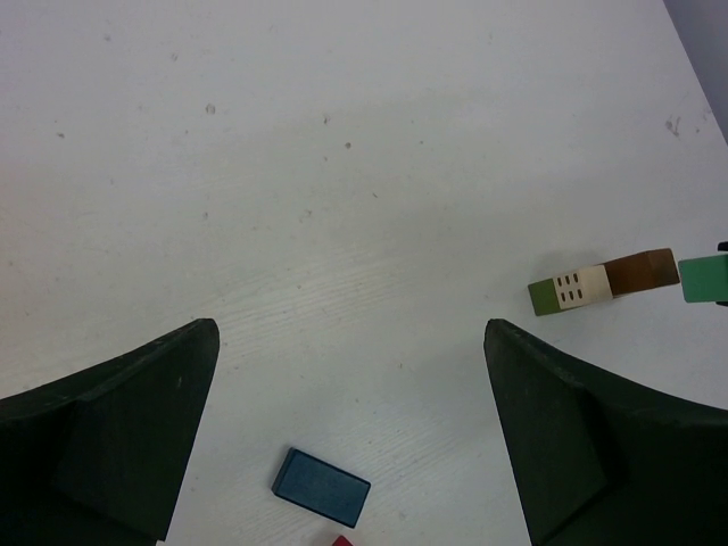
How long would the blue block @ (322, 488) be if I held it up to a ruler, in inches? Estimated 2.4in.
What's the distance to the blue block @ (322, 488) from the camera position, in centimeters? About 29.0cm.
